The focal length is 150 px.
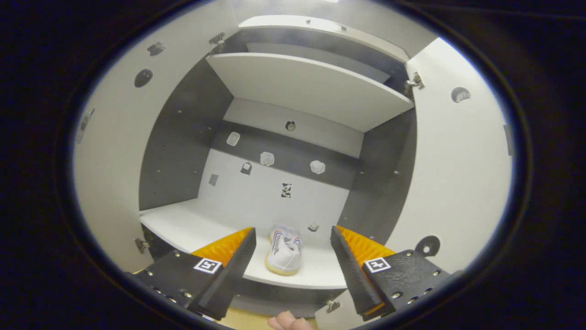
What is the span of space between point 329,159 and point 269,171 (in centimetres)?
20.6

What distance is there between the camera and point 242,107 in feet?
1.56

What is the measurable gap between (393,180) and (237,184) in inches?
18.58

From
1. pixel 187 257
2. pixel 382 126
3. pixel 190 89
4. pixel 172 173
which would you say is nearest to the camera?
pixel 187 257

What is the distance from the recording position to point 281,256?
0.702ft

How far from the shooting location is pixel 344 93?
31.0cm

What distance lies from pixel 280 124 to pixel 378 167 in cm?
35.2

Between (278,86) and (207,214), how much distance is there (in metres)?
0.50

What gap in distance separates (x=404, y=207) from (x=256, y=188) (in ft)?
1.44

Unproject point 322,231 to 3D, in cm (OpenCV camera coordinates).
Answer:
(9.9, 25.2, 47.2)

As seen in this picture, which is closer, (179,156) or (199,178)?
(179,156)

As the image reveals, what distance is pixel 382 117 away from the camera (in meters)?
0.34

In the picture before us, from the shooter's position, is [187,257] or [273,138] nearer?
[187,257]

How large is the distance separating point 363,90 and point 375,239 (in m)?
0.36

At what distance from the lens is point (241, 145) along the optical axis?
0.49 meters

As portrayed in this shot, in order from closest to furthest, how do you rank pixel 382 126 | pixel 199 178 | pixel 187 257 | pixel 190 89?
pixel 187 257 < pixel 190 89 < pixel 382 126 < pixel 199 178

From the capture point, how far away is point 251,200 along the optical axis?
19.12 inches

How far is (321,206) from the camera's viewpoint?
47.7 centimetres

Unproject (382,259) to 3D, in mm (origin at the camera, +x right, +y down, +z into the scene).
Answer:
(57, 66, 64)

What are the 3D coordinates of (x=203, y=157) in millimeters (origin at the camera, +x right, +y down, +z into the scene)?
(-318, -44, 447)

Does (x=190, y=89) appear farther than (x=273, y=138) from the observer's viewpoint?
No

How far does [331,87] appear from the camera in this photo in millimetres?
302

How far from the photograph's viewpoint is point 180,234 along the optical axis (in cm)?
21.2
